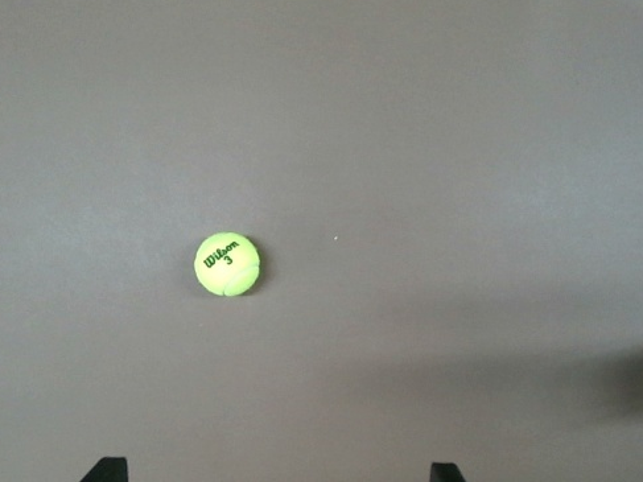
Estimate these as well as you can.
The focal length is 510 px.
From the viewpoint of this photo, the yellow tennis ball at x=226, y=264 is 53 centimeters away.
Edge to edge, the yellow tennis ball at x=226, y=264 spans 7 centimeters.
